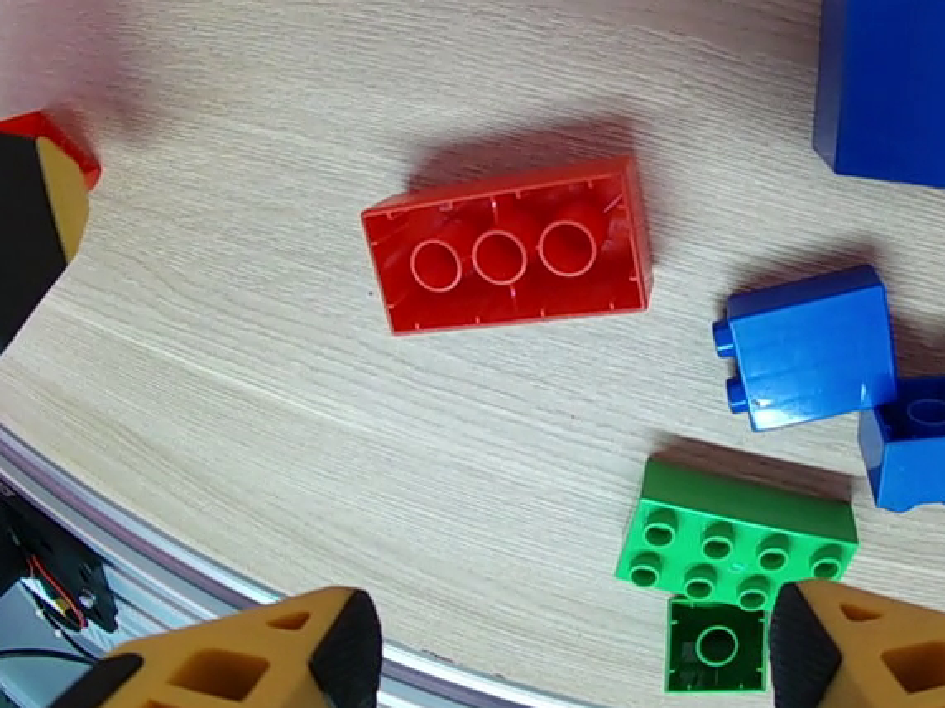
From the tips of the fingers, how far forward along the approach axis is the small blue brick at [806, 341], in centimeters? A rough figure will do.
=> 7
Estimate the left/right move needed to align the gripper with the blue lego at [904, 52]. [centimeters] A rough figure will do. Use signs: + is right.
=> 6
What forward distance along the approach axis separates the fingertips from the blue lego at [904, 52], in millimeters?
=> 65
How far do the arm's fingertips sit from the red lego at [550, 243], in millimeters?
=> 86
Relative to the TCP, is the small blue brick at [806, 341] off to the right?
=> Yes.
